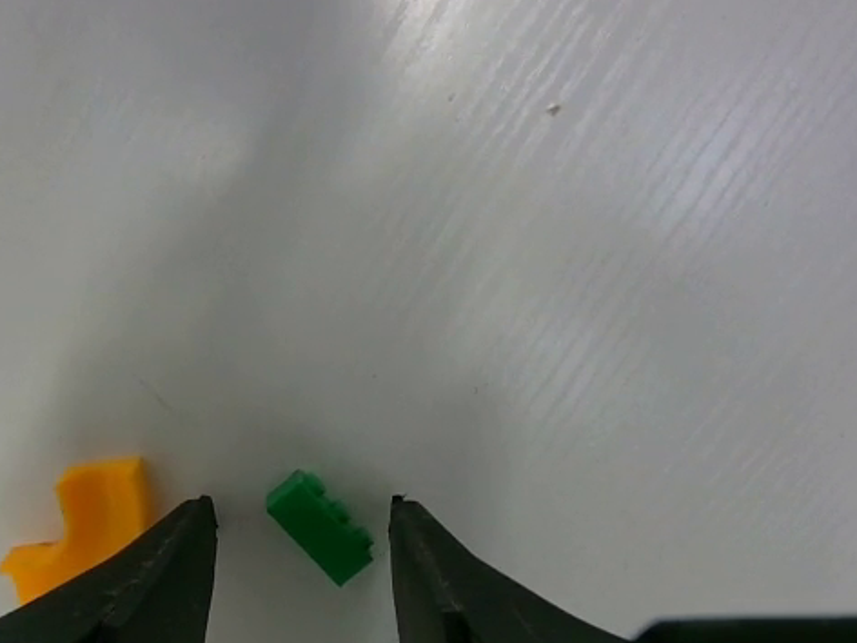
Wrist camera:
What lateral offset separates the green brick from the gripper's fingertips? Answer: Right: 0.3cm
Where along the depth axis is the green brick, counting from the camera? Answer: Roughly 14.9cm
